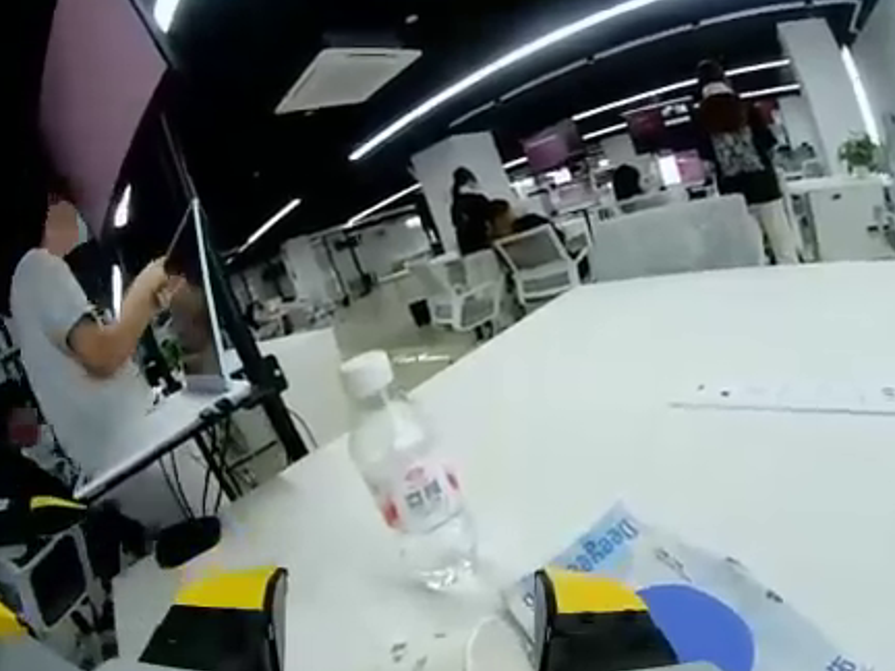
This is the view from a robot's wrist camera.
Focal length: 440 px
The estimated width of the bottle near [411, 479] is 4.9 centimetres.
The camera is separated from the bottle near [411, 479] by 26.5 centimetres.
